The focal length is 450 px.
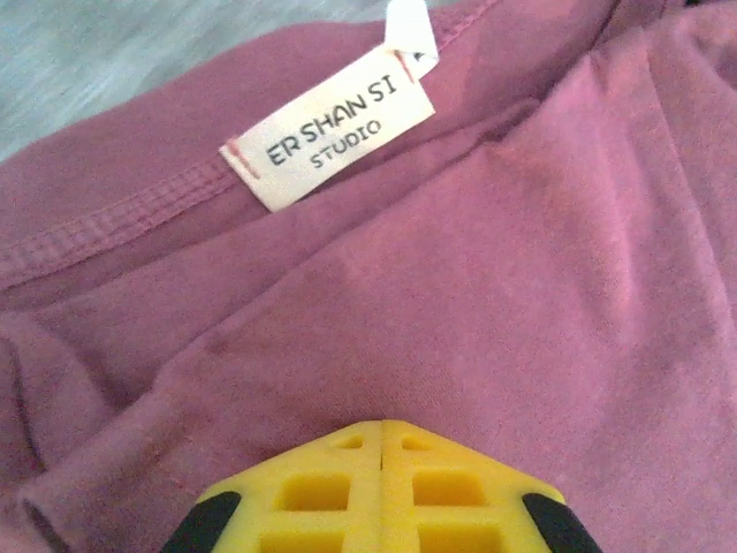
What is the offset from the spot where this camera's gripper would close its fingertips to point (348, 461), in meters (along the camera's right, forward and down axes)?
(-0.005, -0.020, -0.005)

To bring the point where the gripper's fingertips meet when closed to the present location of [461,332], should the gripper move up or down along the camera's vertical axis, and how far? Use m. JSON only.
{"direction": "up", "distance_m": 0.023}

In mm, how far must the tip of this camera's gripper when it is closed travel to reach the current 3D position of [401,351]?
20

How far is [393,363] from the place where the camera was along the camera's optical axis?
94mm

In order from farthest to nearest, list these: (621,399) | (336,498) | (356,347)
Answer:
(621,399) → (356,347) → (336,498)

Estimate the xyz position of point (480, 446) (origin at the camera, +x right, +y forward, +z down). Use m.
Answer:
(0.024, 0.101, 0.038)

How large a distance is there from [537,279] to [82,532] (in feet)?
0.345

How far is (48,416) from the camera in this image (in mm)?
78

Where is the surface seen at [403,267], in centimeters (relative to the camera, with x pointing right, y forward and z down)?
(0.6, 9.8, -0.2)

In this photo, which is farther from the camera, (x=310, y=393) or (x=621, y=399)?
(x=621, y=399)

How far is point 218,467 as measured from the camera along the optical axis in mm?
86

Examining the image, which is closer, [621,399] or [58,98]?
[58,98]

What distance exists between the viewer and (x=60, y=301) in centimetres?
8.2

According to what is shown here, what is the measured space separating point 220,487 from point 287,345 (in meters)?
0.030

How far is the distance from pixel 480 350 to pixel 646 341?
1.98 inches

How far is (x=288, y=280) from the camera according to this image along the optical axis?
0.295ft

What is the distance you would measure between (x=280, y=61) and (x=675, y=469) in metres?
0.137

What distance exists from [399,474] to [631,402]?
7.6 cm

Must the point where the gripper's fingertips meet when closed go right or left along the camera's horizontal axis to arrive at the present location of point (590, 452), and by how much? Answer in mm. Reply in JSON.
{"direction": "right", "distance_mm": 51}

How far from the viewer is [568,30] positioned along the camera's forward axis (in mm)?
118

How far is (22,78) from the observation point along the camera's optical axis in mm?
83

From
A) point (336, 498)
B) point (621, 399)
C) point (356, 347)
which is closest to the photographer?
point (336, 498)

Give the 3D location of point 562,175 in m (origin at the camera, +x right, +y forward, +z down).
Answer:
(0.046, 0.111, -0.025)

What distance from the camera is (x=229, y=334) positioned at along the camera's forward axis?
0.086 metres

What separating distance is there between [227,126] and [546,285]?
81 millimetres

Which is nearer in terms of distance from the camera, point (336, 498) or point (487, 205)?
point (336, 498)

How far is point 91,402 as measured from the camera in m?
0.080
